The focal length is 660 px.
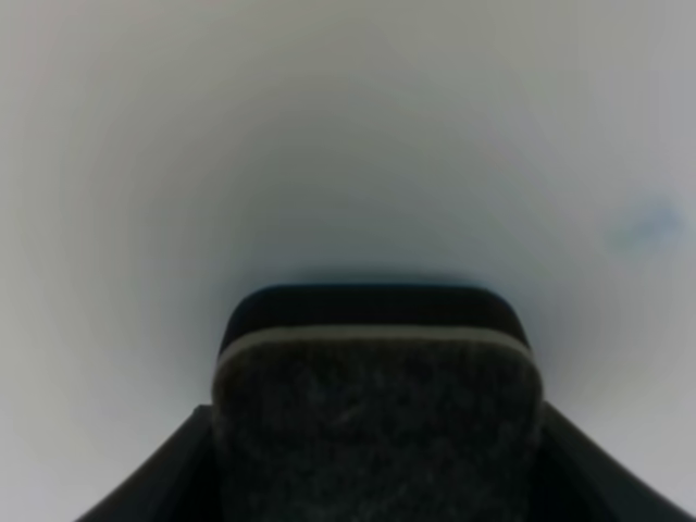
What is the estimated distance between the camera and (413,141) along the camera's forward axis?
0.108m

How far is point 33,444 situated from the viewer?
14.5 centimetres

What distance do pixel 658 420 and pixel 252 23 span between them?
0.098 meters

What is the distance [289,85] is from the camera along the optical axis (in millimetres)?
107

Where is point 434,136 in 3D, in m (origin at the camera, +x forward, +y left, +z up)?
(0.107, -0.014, 0.019)

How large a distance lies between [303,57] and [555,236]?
50 millimetres

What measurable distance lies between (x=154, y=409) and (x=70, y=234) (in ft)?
0.130

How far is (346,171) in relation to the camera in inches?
4.38

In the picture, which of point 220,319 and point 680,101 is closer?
point 680,101

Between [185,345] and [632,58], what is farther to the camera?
[185,345]

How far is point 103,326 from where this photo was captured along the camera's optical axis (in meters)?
0.131

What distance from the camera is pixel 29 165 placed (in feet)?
0.393

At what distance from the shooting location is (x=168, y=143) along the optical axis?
0.374 feet

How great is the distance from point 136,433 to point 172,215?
0.051 meters

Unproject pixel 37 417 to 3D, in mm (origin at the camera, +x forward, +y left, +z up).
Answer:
(142, 66, -34)

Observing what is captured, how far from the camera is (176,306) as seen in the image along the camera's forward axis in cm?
12.7

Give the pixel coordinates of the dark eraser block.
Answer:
(375, 423)
